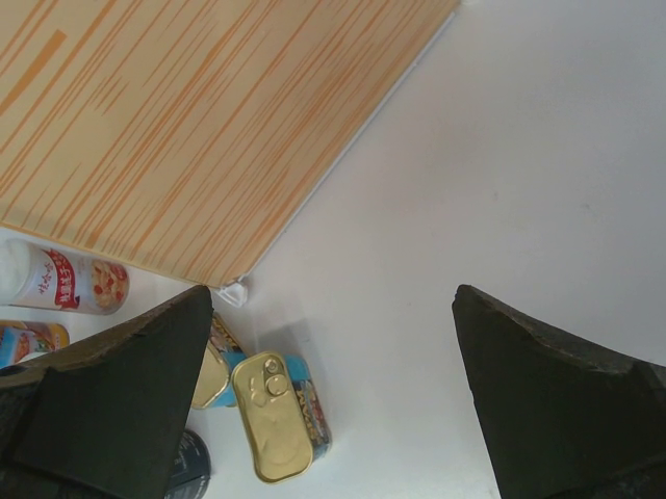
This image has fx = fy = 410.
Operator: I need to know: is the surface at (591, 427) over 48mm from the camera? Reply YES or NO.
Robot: YES
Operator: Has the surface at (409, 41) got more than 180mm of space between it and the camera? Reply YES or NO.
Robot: YES
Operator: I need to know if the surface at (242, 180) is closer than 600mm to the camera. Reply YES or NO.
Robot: YES
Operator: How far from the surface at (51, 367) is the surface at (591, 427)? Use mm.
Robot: My estimate is 99mm.
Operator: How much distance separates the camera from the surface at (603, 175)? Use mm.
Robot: That's 336mm.
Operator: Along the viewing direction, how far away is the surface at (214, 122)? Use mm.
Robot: 281mm or so.
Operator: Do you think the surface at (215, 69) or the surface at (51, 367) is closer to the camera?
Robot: The surface at (51, 367), it seems.
